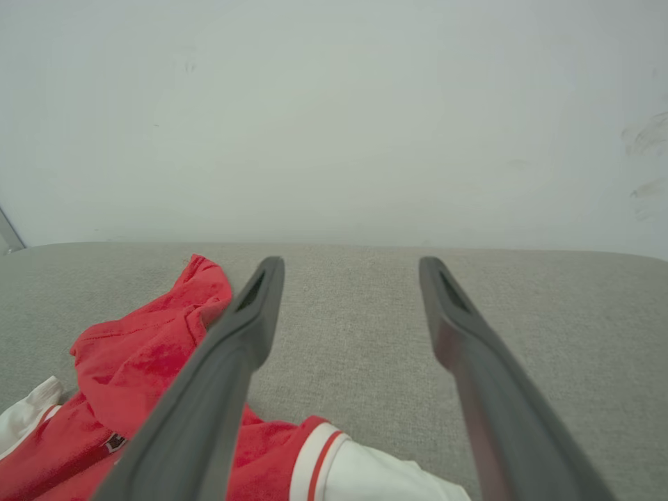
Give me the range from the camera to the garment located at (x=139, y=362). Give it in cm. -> The camera is 27.6 cm from the garment located at (x=139, y=362).
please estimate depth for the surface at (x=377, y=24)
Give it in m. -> Its depth is about 0.492 m.
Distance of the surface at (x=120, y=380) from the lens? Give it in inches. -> The surface at (x=120, y=380) sits about 10.4 in away.
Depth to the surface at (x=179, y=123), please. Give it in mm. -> 637 mm, roughly.
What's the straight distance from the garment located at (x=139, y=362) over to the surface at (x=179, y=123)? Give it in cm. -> Estimated: 50.6 cm.
